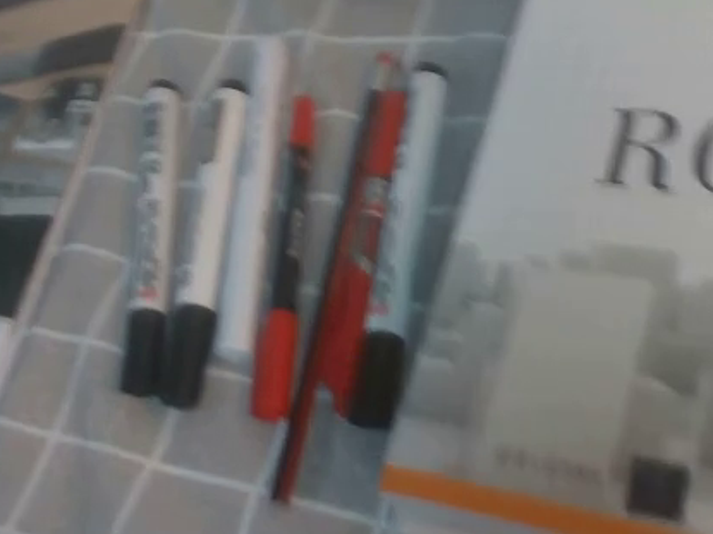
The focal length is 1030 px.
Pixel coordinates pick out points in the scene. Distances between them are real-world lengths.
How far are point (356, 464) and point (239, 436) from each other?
4.8cm

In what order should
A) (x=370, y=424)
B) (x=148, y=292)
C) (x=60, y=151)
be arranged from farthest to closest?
1. (x=60, y=151)
2. (x=148, y=292)
3. (x=370, y=424)

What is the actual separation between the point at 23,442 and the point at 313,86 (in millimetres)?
184

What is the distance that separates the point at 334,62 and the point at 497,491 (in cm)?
22.3

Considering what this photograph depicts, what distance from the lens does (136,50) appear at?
19.50 inches

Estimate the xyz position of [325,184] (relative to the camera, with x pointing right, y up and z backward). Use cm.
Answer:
(-1.2, 3.2, -41.0)

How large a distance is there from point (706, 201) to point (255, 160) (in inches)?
7.38

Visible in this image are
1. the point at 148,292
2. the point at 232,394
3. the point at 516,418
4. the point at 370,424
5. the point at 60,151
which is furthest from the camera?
the point at 60,151

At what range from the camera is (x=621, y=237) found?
0.301 meters

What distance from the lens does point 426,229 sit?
0.373 meters

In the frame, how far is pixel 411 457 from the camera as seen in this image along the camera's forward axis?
0.968ft

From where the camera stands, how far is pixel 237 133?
1.407 feet

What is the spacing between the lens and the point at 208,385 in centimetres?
38.4

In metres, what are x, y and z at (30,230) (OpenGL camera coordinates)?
(-0.141, 0.015, -0.462)

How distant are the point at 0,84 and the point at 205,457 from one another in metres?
0.247

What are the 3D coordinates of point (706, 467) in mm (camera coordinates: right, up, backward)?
(89, -51, -260)

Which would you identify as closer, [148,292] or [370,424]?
[370,424]

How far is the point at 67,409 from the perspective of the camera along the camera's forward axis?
1.334ft

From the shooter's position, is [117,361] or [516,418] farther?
[117,361]

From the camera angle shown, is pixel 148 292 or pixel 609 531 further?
pixel 148 292

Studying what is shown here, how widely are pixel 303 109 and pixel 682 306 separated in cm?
19.9

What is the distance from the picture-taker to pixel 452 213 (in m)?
0.373

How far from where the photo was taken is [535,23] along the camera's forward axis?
0.353 m
